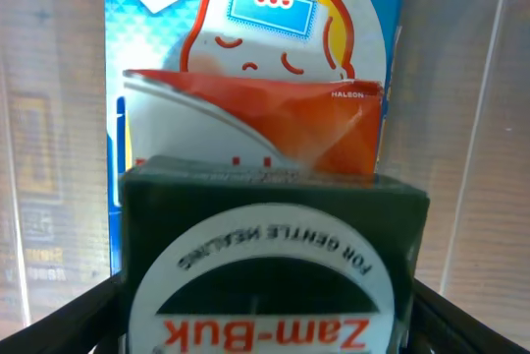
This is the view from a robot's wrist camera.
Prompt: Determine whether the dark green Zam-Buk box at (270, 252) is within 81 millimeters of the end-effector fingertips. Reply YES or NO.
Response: YES

